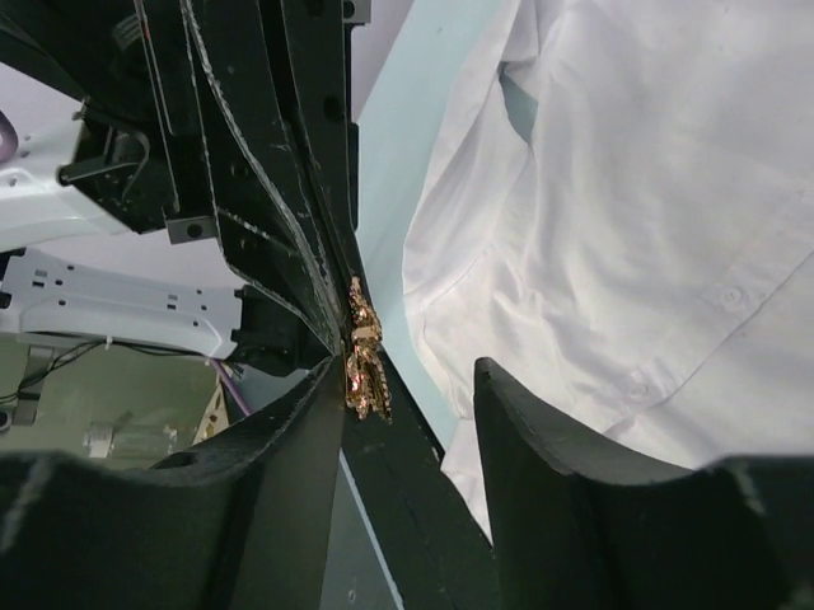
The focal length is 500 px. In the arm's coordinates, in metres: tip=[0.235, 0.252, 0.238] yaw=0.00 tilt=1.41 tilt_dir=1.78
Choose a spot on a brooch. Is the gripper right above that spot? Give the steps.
Brooch: pixel (363, 357)
Where the gripper would land: (713, 437)
Error right in the picture ~ -0.012 m
Error up in the picture ~ 0.004 m
Picture right, in the arm's axes = (cos(yaw), sin(yaw)) = (cos(0.00), sin(0.00)) = (1.000, 0.000)
Picture up, in the arm's axes = (-sin(yaw), cos(yaw)) = (0.000, 1.000)
Move = error right * picture right + error up * picture up = -0.012 * (1.000, 0.000) + 0.004 * (0.000, 1.000) = (-0.012, 0.004) m
Goal = tip + move = (0.235, 0.252) + (-0.012, 0.004) = (0.223, 0.256) m
Distance to move = sqrt((-0.012)**2 + 0.004**2) = 0.013 m
Lined up (within 0.02 m)? 0.013 < 0.02, so yes
